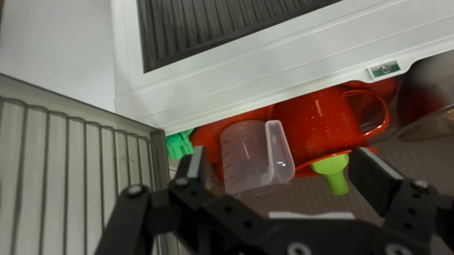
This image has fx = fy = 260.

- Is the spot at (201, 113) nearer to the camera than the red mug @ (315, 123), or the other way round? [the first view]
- the spot at (201, 113)
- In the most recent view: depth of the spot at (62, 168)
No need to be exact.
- 149 mm
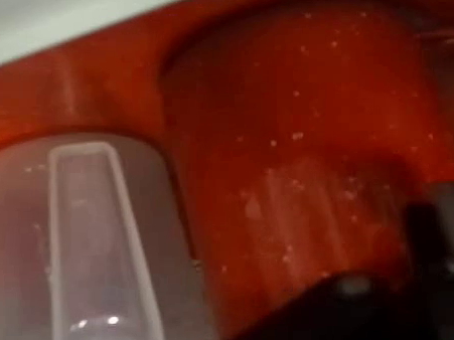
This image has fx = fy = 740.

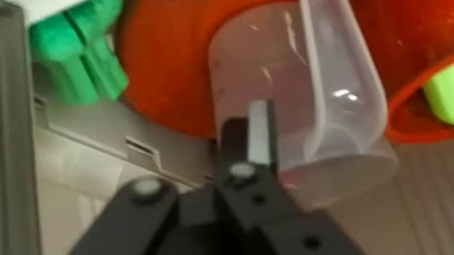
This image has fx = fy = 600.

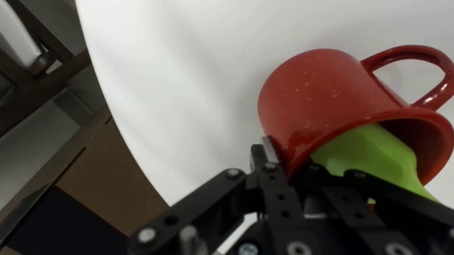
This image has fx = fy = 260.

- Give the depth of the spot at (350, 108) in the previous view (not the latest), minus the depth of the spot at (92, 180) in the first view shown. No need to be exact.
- 56 mm
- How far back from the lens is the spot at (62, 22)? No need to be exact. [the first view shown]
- 806 mm
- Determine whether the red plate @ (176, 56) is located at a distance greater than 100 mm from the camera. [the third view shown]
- yes
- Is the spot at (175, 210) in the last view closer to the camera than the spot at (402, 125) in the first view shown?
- yes
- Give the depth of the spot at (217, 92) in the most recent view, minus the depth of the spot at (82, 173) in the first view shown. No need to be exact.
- 56 mm
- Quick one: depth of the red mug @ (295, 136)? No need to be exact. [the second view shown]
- 174 mm
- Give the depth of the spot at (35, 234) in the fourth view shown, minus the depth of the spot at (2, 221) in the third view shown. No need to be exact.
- 393 mm
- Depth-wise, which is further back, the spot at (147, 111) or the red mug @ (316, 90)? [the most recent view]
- the spot at (147, 111)
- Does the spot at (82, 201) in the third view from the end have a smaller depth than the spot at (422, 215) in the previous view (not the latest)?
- yes
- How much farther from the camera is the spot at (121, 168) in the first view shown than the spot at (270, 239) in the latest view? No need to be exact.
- 103 mm
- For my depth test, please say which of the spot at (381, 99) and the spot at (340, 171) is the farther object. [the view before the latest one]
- the spot at (340, 171)
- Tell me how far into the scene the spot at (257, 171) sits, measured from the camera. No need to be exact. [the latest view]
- 130 mm
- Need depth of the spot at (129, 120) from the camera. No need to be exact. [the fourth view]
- 248 mm
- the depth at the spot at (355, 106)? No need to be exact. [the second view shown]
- 175 mm
